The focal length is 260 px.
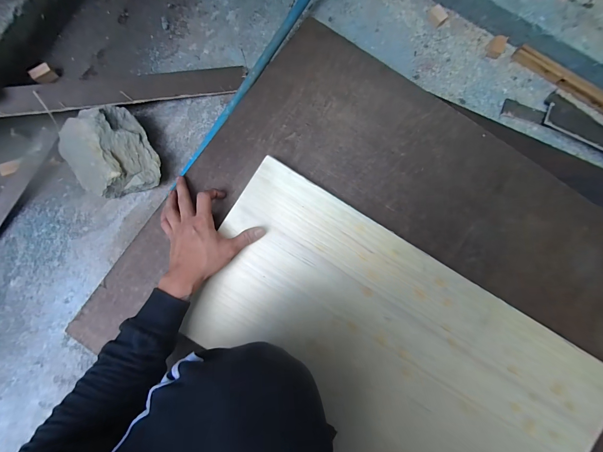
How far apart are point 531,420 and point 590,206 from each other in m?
0.389

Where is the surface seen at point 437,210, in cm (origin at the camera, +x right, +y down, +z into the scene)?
(24.7, -2.9, 46.5)

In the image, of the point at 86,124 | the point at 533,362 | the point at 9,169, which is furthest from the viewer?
the point at 9,169

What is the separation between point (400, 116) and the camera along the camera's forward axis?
1.579 ft

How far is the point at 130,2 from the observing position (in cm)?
59.2

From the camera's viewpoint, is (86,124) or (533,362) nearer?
(533,362)

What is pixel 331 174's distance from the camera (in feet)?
1.553

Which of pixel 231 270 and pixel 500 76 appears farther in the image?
pixel 500 76

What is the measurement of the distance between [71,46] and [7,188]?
13.54 inches

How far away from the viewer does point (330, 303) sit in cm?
43.9

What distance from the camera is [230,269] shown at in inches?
17.32

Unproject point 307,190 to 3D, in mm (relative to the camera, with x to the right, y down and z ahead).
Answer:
(11, -62, 449)

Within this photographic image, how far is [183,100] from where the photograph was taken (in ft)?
1.885

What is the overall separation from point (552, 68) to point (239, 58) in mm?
704

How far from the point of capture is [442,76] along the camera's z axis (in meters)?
0.587

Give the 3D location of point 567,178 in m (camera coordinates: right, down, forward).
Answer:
(0.695, -0.124, 0.666)

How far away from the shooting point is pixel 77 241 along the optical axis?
55.0 cm

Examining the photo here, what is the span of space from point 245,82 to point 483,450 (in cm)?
81.4

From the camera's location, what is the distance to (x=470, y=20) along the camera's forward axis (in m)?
0.587

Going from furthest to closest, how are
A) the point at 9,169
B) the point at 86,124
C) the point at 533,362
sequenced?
the point at 9,169, the point at 86,124, the point at 533,362

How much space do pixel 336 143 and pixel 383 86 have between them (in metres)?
0.143

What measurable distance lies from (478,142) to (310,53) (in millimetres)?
358

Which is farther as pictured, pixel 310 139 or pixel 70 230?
pixel 70 230
